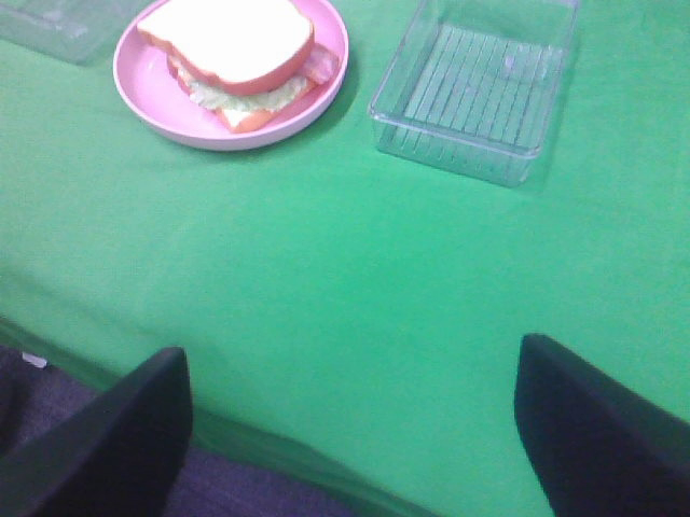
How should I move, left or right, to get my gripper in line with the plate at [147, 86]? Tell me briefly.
Aligning the TCP with the plate at [147, 86] requires a shift to the left.
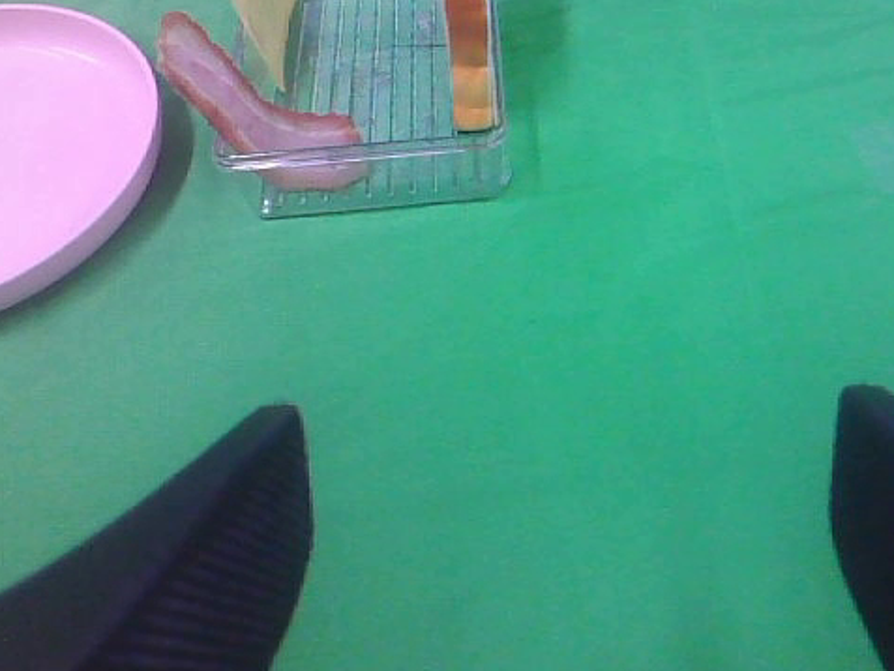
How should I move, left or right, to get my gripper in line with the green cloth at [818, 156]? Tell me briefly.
Aligning the TCP with the green cloth at [818, 156] requires a shift to the right.
